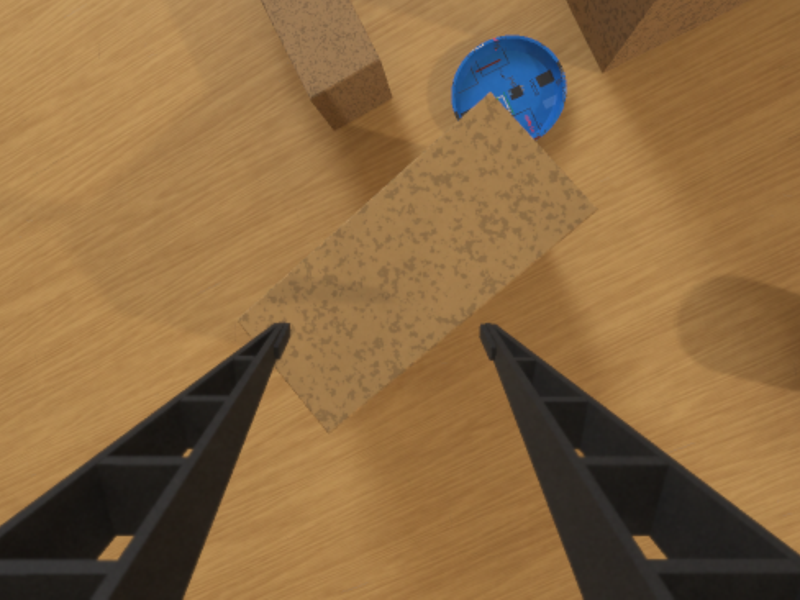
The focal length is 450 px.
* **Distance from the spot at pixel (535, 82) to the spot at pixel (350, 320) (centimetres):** 20.1
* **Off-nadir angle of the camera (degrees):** 7
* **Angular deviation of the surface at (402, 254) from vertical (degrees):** 90
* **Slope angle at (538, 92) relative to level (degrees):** 0
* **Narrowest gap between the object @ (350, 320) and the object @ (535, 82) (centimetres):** 0.9
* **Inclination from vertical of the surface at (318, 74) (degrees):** 90
